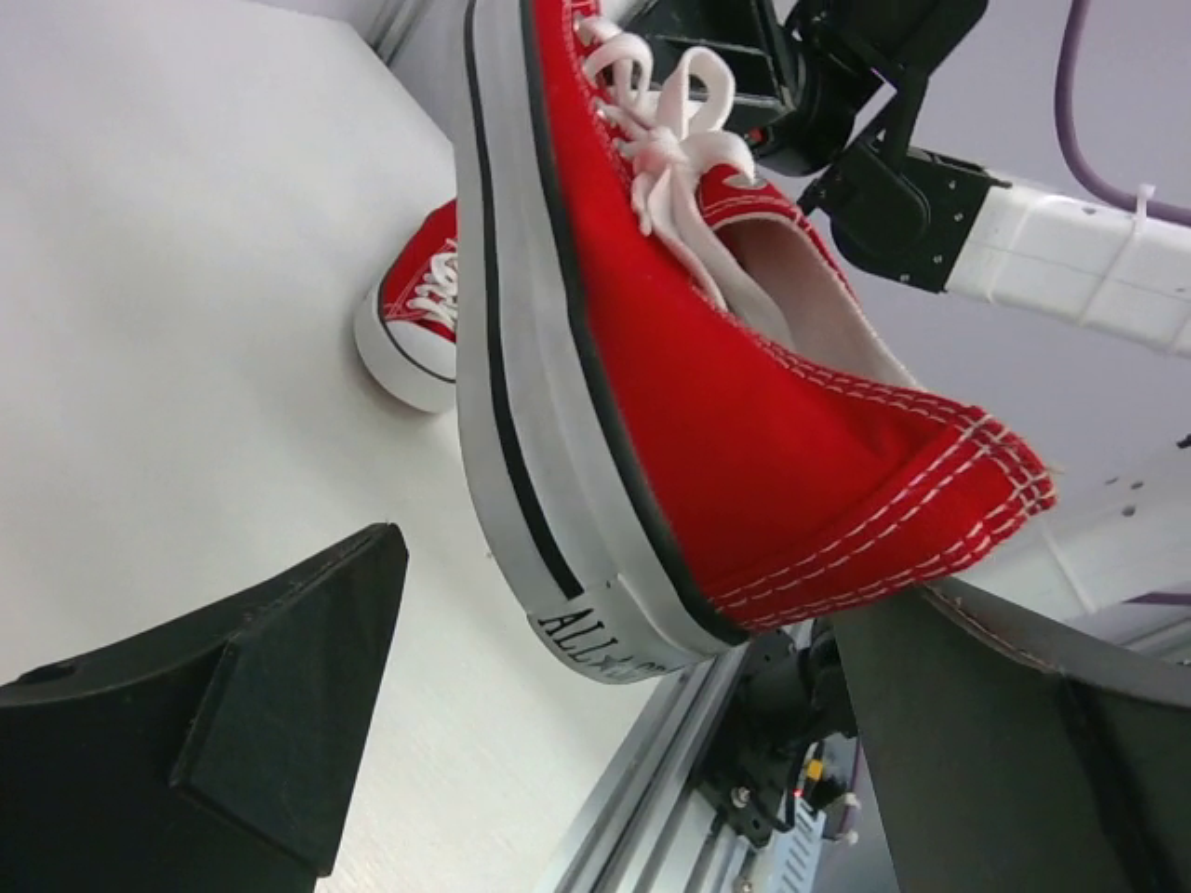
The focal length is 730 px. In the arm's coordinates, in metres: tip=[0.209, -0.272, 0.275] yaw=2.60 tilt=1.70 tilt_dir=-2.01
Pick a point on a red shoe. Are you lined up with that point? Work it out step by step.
Red shoe: at (704, 460)
Going straight down, the gripper lands at: (211, 885)
Gap right in the image: about -0.013 m, after correcting for the viewing angle (in raw pixels, the point is right of the landing spot)
Gap up in the image: about -0.019 m, after correcting for the viewing angle (in raw pixels, the point is above the landing spot)
Image right, in the arm's axes = (cos(yaw), sin(yaw)) = (cos(2.60), sin(2.60)) = (-0.857, 0.516)
Image up, in the arm's axes = (-sin(yaw), cos(yaw)) = (-0.516, -0.857)
Move = gap right * image right + gap up * image up = -0.013 * (-0.857, 0.516) + (-0.019) * (-0.516, -0.857) = (0.021, 0.010) m
New position = tip + move = (0.209, -0.272) + (0.021, 0.010) = (0.230, -0.262) m
Distance to move = sqrt(0.021^2 + 0.010^2) = 0.023 m
Lined up (within 0.02 m)? 0.023 >= 0.02, so no
